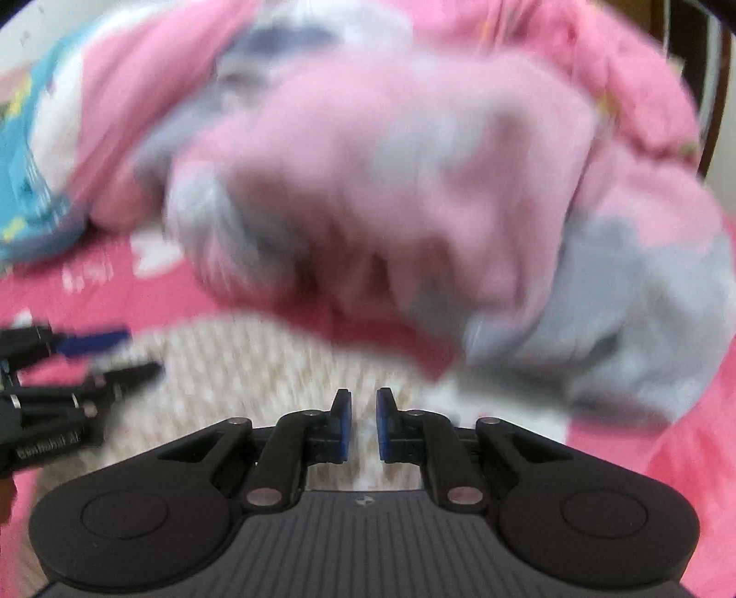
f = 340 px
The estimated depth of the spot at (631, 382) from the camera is 124 millimetres.
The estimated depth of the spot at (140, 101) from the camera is 293 millimetres.
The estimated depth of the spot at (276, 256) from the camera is 217 millimetres.
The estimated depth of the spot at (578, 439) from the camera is 157 millimetres.
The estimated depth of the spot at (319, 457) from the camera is 85 millimetres.
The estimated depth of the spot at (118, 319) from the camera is 275 millimetres.
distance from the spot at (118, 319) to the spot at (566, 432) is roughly 381 millimetres
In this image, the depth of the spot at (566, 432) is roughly 162 millimetres.
